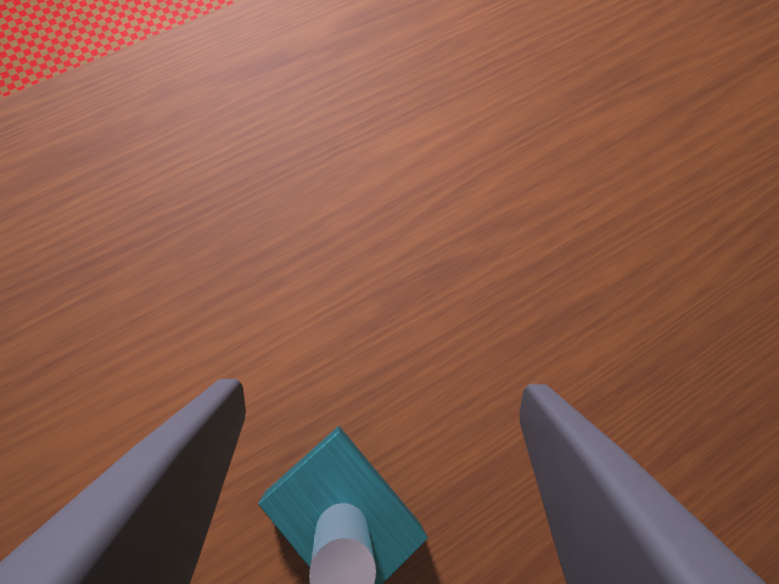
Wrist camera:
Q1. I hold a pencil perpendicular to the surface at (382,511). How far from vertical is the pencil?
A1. around 0°

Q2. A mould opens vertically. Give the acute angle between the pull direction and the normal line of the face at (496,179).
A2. around 0°

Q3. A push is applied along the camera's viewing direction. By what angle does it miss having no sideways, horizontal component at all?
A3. around 12°

